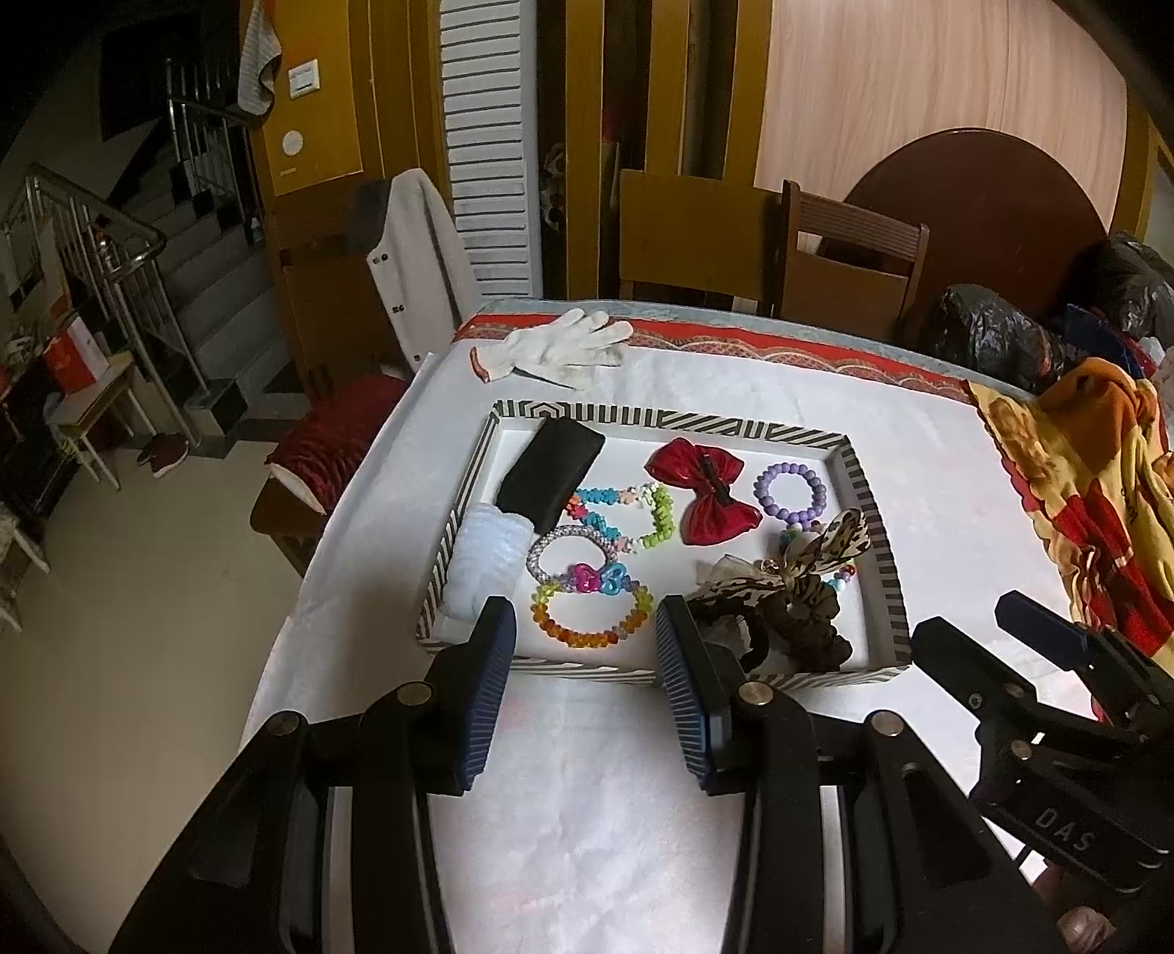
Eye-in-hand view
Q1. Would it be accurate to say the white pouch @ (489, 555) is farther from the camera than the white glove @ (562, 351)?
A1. No

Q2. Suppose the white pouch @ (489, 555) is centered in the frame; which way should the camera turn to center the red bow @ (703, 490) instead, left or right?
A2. Right

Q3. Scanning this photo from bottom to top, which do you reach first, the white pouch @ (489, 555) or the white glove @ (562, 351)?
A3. The white pouch

